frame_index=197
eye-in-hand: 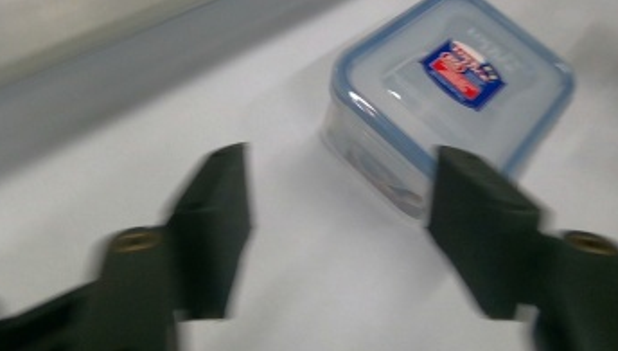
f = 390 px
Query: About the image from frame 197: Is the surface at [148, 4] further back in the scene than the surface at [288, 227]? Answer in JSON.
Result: {"result": true}
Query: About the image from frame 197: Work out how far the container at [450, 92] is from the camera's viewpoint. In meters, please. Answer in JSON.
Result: {"result_m": 0.180}
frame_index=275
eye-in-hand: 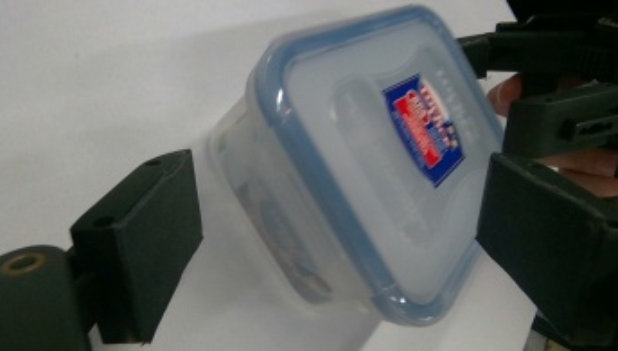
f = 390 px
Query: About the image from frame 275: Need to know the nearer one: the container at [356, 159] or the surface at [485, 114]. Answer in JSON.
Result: {"result": "container at [356, 159]"}
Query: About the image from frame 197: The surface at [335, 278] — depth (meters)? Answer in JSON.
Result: {"result_m": 0.180}
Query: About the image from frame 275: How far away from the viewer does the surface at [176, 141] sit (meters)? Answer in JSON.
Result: {"result_m": 0.134}
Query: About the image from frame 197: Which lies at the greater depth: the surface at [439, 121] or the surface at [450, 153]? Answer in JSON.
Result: {"result": "surface at [439, 121]"}
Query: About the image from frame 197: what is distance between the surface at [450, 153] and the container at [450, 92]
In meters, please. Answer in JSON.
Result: {"result_m": 0.092}
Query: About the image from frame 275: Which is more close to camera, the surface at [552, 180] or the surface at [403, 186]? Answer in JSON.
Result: {"result": "surface at [552, 180]"}
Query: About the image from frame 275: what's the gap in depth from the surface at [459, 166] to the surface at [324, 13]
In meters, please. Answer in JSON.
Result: {"result_m": 0.068}
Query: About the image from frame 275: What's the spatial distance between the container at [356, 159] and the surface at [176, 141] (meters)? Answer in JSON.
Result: {"result_m": 0.064}
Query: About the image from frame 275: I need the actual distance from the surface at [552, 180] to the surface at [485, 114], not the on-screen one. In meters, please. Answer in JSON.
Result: {"result_m": 0.102}
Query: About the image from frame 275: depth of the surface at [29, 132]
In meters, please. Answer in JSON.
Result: {"result_m": 0.108}
